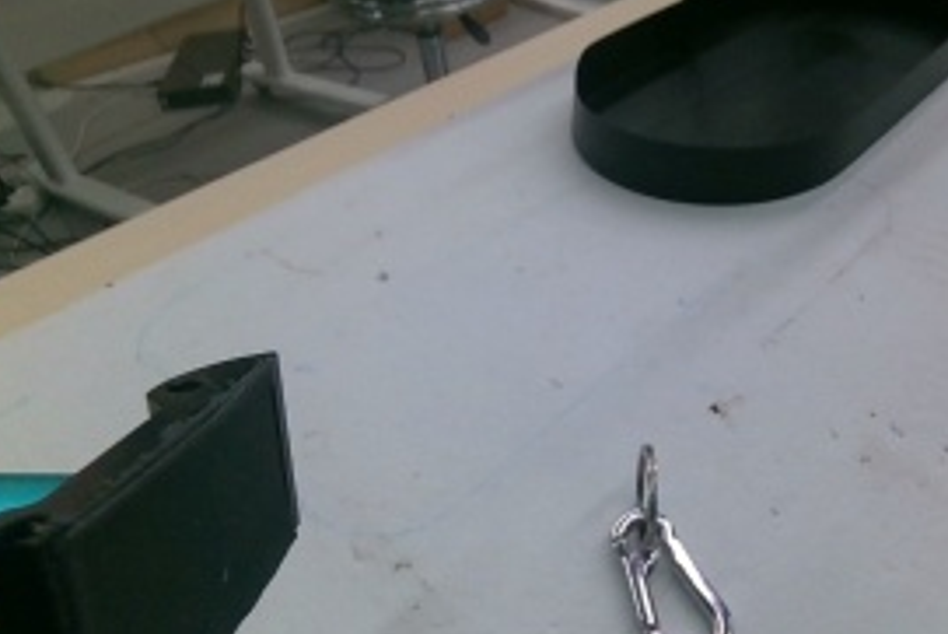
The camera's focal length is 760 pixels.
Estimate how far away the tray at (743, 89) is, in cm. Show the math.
Actual size ≈ 19.7 cm
Edges: (578, 82), (939, 82)
Apparent size = 939 - 578 = 361 px
Depth = focal length · actual size / apparent size = 760 · 19.7 / 361 = 41.5 cm
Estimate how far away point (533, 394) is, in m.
0.270
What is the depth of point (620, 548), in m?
0.218
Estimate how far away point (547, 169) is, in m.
0.385
